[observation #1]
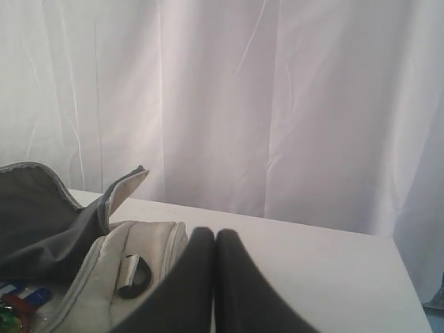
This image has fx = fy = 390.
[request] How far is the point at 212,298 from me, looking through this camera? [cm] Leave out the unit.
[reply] 9.5
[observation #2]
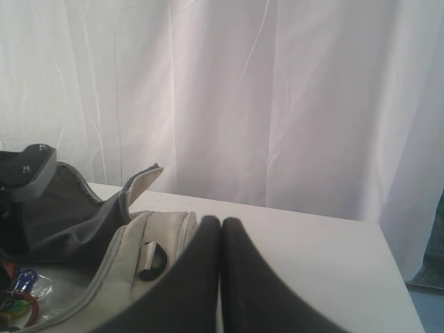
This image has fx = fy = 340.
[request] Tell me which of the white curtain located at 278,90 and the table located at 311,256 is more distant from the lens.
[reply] white curtain
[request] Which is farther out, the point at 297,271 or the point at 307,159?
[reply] point at 307,159
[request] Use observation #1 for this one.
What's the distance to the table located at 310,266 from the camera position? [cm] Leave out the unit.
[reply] 69.3
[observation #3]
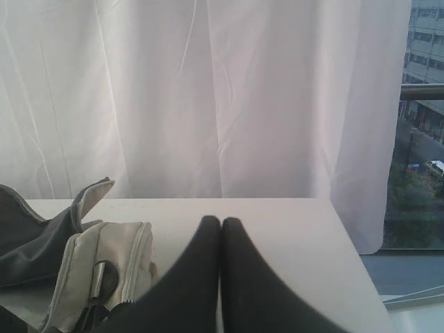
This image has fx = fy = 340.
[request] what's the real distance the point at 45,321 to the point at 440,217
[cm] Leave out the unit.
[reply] 208.1
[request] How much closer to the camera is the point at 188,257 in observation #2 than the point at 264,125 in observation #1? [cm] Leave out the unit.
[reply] 73.1
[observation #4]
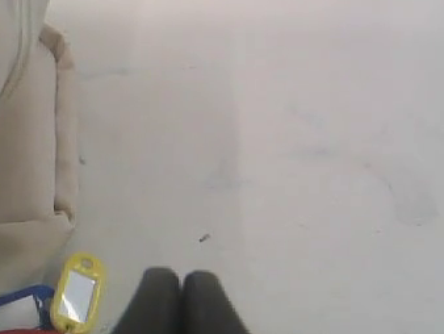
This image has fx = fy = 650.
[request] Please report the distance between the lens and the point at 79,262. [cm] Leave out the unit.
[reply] 31.6
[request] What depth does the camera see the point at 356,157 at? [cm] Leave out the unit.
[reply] 42.7
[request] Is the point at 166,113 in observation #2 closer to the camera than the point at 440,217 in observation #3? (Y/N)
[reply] Y
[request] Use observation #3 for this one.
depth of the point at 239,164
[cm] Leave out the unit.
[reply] 87.2
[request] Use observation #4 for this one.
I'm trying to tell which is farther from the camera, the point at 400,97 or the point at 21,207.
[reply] point at 400,97
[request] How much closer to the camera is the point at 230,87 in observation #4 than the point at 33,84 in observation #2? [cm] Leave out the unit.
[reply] 38.9
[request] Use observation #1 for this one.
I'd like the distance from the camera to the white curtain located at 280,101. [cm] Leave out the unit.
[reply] 79.3
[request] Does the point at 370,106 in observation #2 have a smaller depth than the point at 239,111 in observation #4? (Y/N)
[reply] N
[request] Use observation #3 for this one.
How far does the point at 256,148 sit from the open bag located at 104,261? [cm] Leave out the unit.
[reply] 52.9
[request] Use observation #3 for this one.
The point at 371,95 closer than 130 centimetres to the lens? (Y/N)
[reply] Y
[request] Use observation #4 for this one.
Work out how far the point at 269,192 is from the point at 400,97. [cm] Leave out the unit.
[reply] 14.6
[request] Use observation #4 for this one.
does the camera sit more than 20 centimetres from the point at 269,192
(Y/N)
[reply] Y
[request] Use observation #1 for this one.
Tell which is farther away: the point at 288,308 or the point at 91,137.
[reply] point at 91,137
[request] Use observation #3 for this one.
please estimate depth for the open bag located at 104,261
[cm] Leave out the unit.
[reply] 39.4
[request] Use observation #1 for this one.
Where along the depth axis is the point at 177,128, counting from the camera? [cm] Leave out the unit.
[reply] 84.7
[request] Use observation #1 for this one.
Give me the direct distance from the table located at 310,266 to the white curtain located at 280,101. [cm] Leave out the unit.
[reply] 32.7
